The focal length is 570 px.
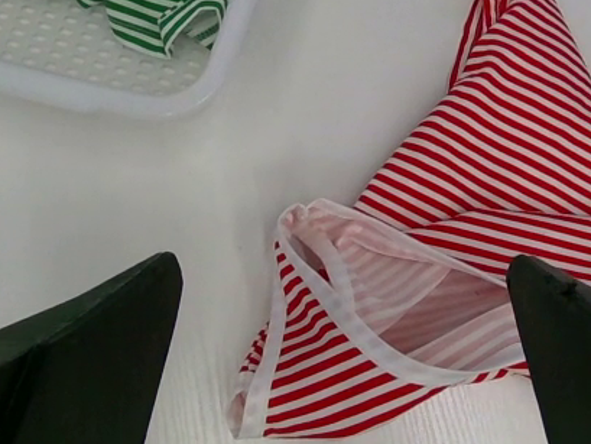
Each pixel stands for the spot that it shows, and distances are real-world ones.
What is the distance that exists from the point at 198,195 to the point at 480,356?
0.209 metres

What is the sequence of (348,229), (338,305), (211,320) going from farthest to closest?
(211,320) → (348,229) → (338,305)

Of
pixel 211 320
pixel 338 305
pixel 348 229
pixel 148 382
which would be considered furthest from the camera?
pixel 211 320

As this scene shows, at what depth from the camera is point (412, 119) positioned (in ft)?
1.305

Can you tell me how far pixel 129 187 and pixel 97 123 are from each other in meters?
0.052

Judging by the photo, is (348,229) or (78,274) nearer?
(348,229)

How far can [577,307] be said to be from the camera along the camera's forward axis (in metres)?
0.103

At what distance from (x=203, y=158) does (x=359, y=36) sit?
0.146 meters

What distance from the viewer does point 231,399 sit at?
14.28 inches

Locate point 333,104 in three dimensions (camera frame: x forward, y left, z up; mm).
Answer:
(402, -27, 84)

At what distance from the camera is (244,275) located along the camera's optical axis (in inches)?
14.92

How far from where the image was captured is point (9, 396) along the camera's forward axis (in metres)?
0.081

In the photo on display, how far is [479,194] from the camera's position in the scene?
365 millimetres

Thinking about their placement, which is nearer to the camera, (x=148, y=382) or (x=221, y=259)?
(x=148, y=382)

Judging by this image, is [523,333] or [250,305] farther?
[250,305]

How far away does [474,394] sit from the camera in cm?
35.9

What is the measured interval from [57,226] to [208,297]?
11.2 centimetres

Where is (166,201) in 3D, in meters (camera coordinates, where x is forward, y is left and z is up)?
(0.391, 0.086, 0.014)

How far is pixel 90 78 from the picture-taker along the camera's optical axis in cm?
40.6

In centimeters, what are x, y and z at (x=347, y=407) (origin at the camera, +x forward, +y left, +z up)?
(30.2, -2.8, -9.8)

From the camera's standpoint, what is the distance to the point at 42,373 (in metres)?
0.089

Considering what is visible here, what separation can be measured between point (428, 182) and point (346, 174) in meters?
0.059

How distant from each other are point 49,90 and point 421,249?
0.221 m
